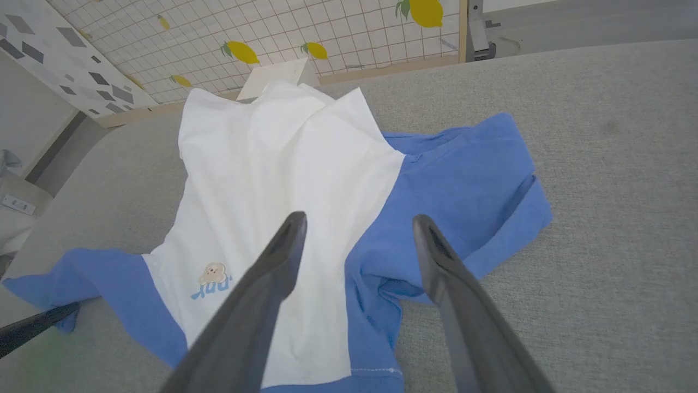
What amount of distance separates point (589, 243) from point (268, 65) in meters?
0.991

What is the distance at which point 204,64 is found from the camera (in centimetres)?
96.8

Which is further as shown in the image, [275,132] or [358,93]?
[275,132]

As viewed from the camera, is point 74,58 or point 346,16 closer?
point 346,16

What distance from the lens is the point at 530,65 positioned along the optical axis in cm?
28.6

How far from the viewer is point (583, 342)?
0.152 meters

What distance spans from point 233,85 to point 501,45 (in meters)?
0.948

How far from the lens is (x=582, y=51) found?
0.278 meters

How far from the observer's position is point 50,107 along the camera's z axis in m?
1.523

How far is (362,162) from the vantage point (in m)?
0.244

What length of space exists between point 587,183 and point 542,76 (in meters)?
0.136

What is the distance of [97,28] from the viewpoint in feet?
2.920

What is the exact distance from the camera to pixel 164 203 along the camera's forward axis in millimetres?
332

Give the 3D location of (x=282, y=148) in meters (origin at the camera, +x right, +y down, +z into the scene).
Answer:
(-0.070, -0.049, 0.283)

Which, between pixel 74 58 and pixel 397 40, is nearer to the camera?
pixel 397 40

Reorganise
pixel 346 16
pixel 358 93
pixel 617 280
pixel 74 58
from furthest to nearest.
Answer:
pixel 74 58 → pixel 346 16 → pixel 358 93 → pixel 617 280

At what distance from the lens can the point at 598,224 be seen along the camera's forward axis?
0.181m

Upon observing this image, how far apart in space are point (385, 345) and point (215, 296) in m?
0.153

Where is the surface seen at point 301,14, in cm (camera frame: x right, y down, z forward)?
(-13.7, -51.3, 75.3)

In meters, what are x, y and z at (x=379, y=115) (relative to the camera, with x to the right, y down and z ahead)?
(0.034, -0.089, 0.302)

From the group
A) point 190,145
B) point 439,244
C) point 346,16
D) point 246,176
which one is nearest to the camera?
point 439,244

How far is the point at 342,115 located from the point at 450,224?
0.141 m

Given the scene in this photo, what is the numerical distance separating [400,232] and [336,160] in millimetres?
92
